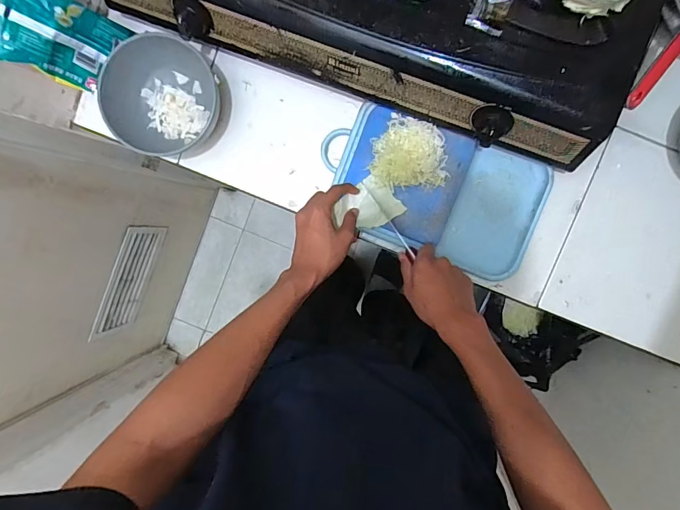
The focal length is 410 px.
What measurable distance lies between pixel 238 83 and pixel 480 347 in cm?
51.4

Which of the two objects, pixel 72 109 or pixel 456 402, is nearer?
pixel 456 402

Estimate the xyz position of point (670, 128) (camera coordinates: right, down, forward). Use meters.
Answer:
(0.486, -0.185, 0.559)

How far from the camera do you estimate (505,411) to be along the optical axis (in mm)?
416

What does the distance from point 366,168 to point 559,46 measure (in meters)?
0.29

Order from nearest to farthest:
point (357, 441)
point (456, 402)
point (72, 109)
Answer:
1. point (357, 441)
2. point (456, 402)
3. point (72, 109)

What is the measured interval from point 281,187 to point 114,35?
29.6cm

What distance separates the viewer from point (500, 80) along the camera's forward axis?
0.49m

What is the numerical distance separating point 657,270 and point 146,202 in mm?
1081

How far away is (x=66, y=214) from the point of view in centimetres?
86.7

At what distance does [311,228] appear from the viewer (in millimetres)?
537

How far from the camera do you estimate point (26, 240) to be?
81.2 centimetres

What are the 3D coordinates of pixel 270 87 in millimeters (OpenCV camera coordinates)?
(-102, -253, 633)

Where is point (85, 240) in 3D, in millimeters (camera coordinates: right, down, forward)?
(-544, -31, 947)

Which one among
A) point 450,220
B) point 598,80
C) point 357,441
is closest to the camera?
point 357,441

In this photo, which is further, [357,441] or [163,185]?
[163,185]

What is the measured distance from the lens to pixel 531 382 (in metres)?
0.96

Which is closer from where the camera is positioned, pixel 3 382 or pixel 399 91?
pixel 399 91

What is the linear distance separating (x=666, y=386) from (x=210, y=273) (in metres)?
1.34

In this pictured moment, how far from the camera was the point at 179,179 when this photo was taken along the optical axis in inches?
45.05

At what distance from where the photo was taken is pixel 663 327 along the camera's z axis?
23.70 inches

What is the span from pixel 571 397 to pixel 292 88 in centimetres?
90.7

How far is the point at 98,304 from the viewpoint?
108.0cm
